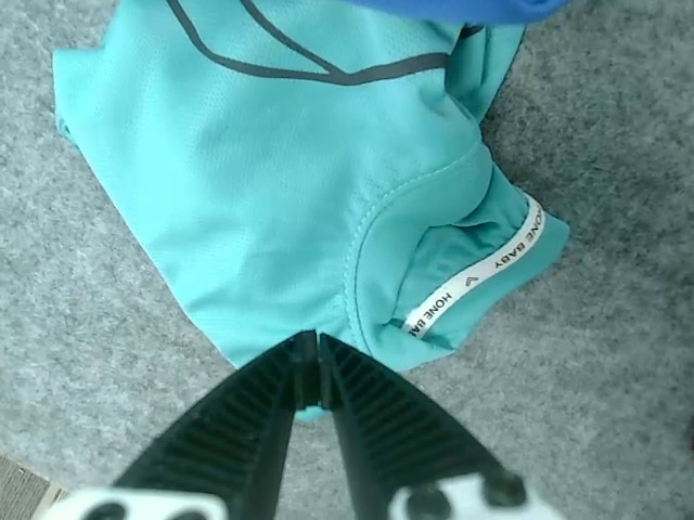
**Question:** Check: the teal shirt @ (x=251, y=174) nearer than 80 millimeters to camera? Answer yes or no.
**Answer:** no

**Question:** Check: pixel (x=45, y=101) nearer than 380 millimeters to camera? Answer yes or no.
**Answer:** yes

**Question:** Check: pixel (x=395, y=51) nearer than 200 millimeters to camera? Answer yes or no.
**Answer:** yes

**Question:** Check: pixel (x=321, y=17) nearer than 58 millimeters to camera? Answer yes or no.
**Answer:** no

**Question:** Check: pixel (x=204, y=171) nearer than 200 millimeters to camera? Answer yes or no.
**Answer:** yes

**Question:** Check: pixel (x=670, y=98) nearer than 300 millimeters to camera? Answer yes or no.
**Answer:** yes

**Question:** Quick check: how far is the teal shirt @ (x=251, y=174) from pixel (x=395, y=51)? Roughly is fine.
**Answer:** approx. 58 millimeters

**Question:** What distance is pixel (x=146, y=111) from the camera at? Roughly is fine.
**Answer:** approx. 152 millimeters

